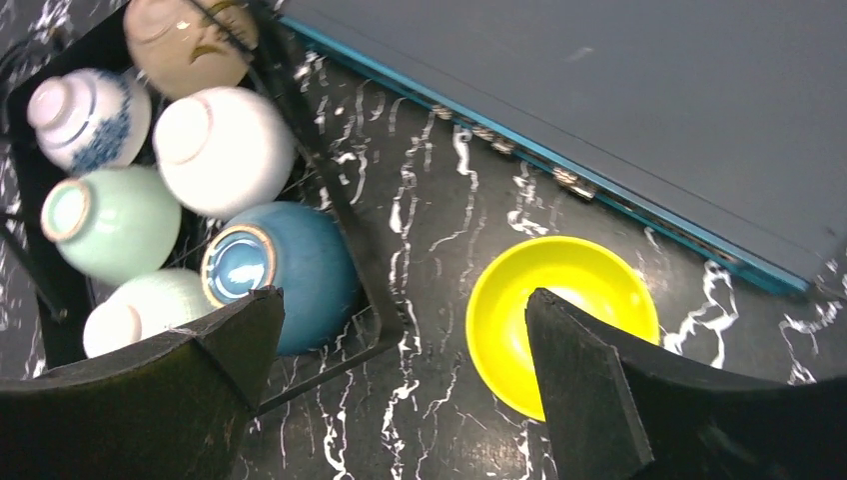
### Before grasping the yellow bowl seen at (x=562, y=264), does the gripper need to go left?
no

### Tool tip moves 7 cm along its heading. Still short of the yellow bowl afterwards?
yes

